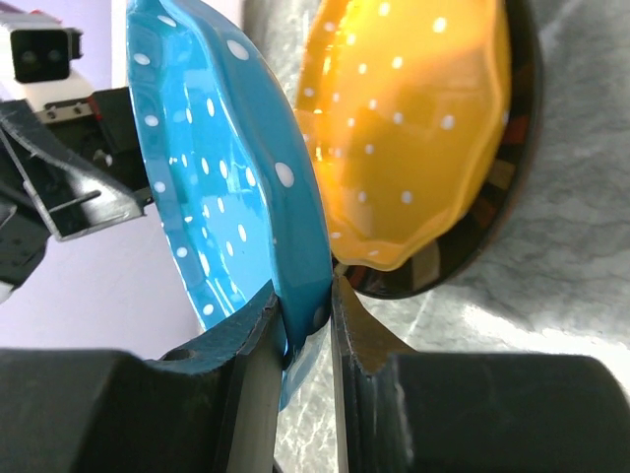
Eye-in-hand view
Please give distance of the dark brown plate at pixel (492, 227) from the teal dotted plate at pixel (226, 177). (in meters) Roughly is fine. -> 0.14 m
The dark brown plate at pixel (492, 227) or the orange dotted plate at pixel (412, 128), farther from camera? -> the orange dotted plate
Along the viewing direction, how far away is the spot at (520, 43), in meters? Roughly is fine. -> 0.16 m
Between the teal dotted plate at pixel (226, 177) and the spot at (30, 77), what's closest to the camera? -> the teal dotted plate at pixel (226, 177)
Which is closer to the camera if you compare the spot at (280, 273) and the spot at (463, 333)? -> the spot at (280, 273)
